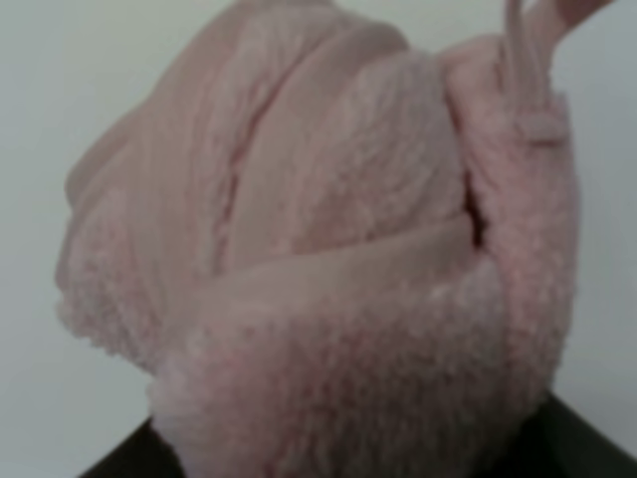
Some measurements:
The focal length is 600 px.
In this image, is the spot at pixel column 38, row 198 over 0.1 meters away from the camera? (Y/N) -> Y
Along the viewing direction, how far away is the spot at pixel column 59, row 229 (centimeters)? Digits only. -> 21.7
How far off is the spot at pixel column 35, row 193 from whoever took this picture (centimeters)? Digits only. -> 21.7
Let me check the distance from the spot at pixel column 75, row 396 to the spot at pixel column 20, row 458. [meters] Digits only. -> 0.041
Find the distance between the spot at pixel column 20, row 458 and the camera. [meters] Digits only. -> 0.239
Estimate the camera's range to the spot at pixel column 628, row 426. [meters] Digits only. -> 0.209
